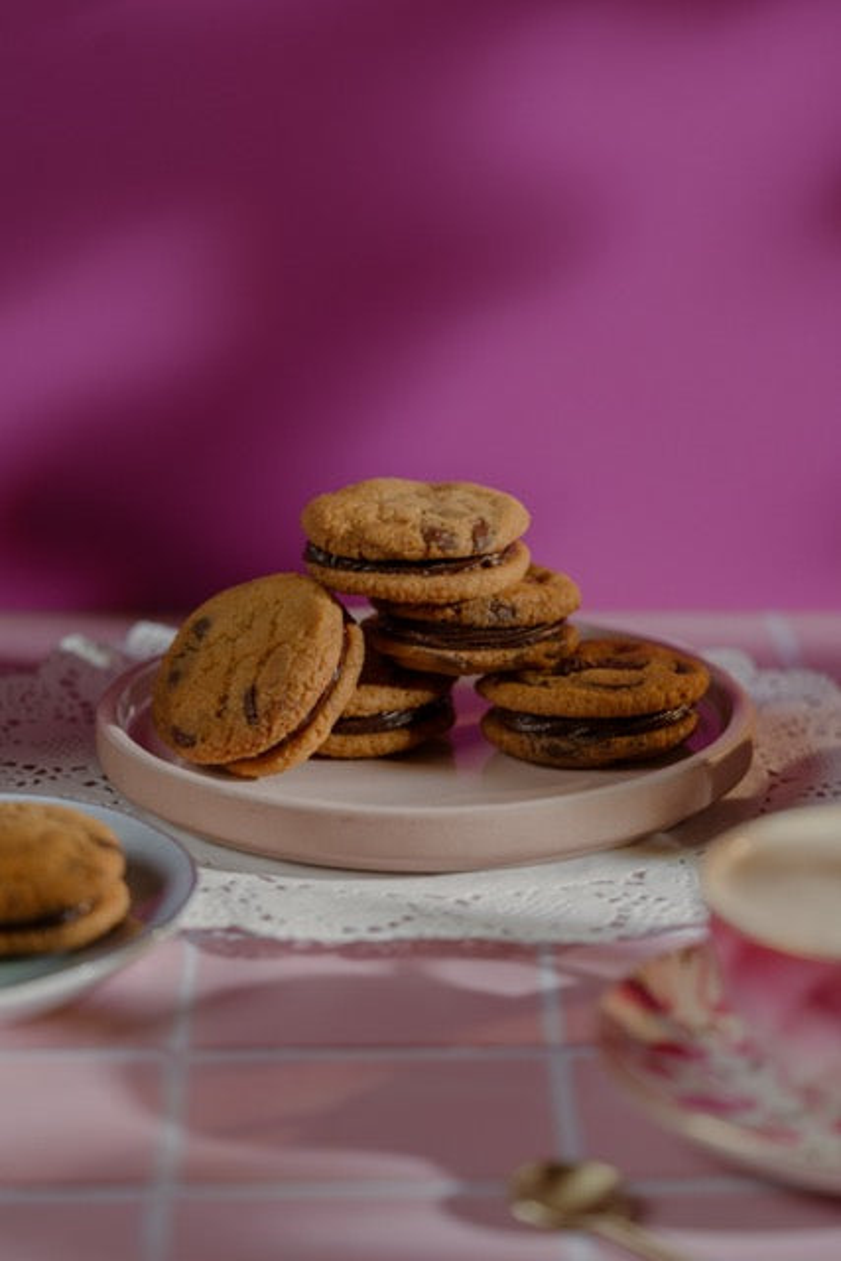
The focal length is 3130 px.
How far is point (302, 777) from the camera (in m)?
0.87
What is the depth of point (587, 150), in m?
1.04
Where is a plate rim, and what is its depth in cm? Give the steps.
Pixel: (416, 814)
Opposite edges: (115, 785), (747, 767)
Apparent size = sqrt((747 - 115)^2 + (785 - 767)^2) = 632 px
True size ≈ 17.0 cm
Distance from the camera = focal length * true size / apparent size = 3130 * 17.0 / 632 = 84.2 cm
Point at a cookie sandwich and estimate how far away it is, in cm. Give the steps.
Pixel: (595, 704)
Opposite edges: (481, 722), (708, 686)
Apparent size = sqrt((708 - 481)^2 + (722 - 686)^2) = 230 px
True size ≈ 6.3 cm
Distance from the camera = focal length * true size / apparent size = 3130 * 6.3 / 230 = 85.7 cm
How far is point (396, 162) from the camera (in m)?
1.04
